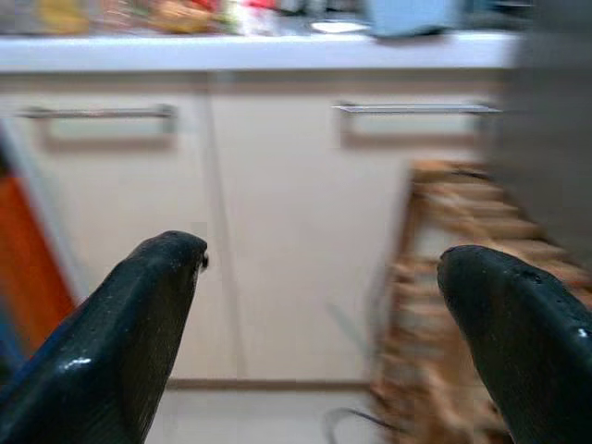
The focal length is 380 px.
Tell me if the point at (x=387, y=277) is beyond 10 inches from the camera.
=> Yes
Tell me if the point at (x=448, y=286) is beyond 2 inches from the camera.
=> Yes
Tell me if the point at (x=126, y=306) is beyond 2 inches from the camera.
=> Yes
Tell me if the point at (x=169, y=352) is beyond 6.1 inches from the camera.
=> No
